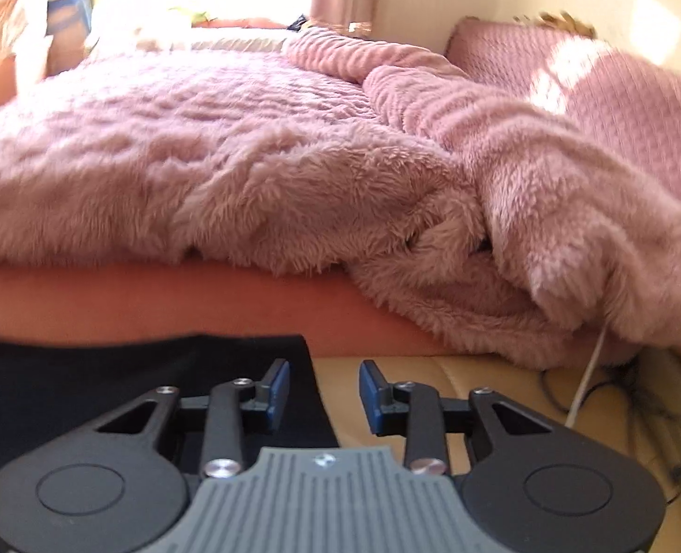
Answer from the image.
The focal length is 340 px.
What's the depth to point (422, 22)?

Relative to the camera, point (422, 22) sits at a depth of 63.6 inches.

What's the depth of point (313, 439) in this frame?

The distance from the camera to point (313, 439) is 7.0 inches.

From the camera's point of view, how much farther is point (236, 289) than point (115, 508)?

The distance from the camera to point (236, 289) minus the distance to point (115, 508) comes out to 9.3 inches.

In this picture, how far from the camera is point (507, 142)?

The depth of point (507, 142) is 8.6 inches.

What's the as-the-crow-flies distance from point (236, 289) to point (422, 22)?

The direct distance between point (236, 289) and point (422, 22) works out to 82.6 inches.

